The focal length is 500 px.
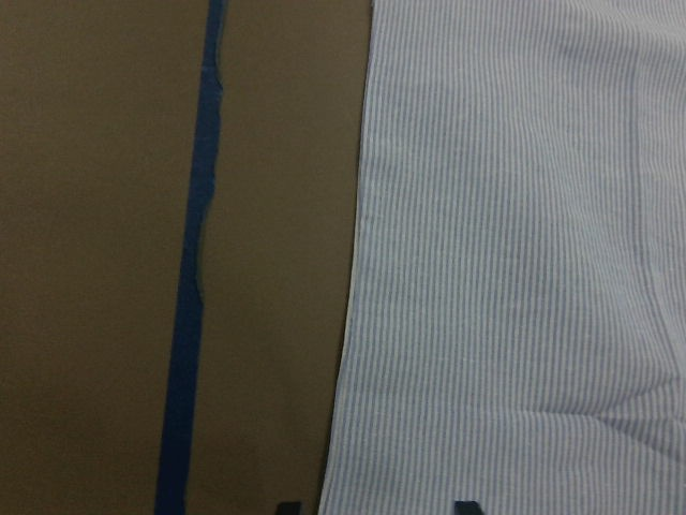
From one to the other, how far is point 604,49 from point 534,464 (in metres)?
0.197

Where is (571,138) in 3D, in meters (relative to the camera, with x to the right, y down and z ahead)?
(0.105, -0.056, 0.228)

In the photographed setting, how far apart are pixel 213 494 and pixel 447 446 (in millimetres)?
83

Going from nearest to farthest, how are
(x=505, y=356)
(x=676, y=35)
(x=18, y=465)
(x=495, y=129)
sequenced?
1. (x=18, y=465)
2. (x=505, y=356)
3. (x=495, y=129)
4. (x=676, y=35)

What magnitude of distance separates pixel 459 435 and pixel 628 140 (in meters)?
0.157

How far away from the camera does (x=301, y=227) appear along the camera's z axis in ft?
0.649

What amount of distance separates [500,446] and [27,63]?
23.7 cm

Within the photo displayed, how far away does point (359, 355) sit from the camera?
186mm

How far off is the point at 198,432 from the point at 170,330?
0.121ft

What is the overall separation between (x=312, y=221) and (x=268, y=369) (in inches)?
2.36

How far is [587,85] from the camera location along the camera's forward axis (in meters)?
0.238

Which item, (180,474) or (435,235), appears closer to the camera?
(180,474)

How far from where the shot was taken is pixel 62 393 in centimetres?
16.8

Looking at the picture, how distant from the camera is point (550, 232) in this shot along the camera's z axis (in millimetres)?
204

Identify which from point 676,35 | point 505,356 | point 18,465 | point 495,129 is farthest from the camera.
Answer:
point 676,35

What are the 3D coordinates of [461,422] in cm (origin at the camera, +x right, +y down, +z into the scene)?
(4.3, 5.9, 18.3)

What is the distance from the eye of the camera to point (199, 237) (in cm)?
19.0

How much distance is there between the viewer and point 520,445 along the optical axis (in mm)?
183

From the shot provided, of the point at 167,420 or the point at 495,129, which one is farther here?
the point at 495,129

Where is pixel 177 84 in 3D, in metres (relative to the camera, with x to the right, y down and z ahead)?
(-0.069, -0.073, 0.207)

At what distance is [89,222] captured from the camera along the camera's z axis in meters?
0.185

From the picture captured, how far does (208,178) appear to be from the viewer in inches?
7.77
